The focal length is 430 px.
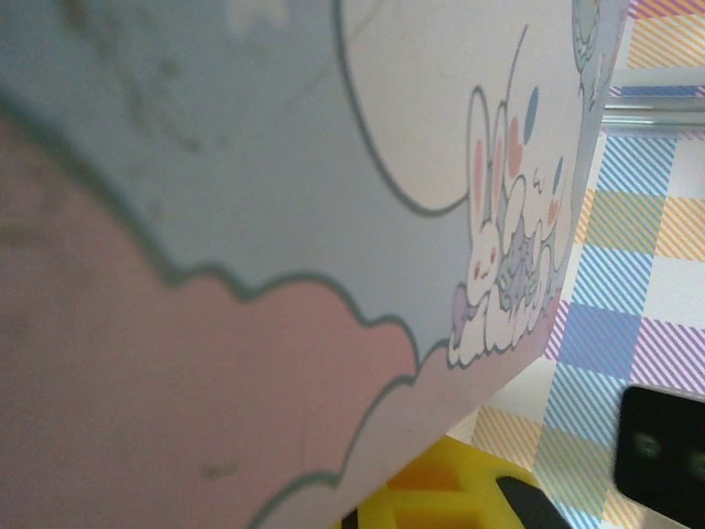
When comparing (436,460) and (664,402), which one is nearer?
(436,460)

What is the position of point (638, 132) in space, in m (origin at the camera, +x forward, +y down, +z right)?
(0.640, -0.199, 0.437)

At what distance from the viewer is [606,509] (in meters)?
0.535

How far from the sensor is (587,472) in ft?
1.817

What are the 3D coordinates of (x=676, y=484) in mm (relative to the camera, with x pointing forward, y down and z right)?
(147, 75, 113)

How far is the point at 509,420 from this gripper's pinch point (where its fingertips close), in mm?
592

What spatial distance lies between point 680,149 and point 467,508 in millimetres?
751

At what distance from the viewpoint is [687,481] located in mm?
144

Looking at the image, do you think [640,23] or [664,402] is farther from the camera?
[640,23]

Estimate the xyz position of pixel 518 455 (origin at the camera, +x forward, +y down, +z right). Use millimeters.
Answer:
(590, 261, 237)

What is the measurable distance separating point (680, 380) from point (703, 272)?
0.145 m

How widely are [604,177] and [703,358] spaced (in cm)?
27.9

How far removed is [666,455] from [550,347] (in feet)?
1.637

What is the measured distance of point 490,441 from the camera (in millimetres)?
609

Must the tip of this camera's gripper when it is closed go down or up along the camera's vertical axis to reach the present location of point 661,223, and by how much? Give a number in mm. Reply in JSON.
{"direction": "up", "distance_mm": 95}

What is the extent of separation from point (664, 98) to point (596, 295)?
0.295 meters

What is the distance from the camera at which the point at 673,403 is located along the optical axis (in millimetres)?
151

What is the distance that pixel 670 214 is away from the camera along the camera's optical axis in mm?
597

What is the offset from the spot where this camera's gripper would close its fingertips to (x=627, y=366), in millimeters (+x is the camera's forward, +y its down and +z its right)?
(476, 98, 372)

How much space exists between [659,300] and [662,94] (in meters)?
0.291

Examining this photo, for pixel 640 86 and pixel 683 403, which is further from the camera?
pixel 640 86

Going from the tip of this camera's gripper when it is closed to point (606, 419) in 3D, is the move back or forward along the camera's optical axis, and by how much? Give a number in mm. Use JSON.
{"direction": "forward", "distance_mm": 468}

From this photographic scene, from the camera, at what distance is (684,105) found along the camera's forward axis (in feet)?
1.954

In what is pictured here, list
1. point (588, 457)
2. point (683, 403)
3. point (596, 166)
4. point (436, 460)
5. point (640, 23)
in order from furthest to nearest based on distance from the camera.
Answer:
point (596, 166)
point (588, 457)
point (640, 23)
point (683, 403)
point (436, 460)

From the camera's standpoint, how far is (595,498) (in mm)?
543

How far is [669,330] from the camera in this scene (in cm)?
56.0

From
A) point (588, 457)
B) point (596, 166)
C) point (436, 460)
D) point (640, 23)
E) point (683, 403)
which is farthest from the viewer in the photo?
point (596, 166)
